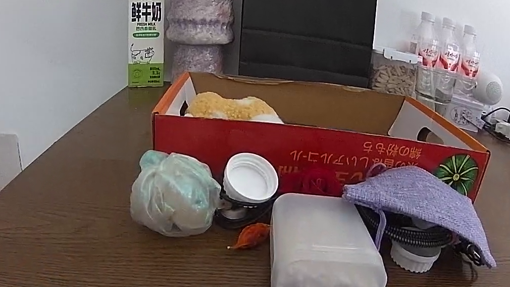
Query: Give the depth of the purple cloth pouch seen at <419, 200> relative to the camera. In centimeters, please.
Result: Roughly 23.9 centimeters.
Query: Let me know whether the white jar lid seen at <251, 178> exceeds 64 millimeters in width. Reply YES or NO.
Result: NO.
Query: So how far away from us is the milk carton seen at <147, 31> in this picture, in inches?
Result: Close to 27.1 inches.
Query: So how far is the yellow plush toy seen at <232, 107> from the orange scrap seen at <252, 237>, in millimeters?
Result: About 184 millimeters, straight-line.
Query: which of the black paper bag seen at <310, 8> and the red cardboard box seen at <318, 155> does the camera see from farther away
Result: That's the black paper bag.
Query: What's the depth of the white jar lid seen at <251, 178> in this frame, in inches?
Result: Roughly 11.2 inches.
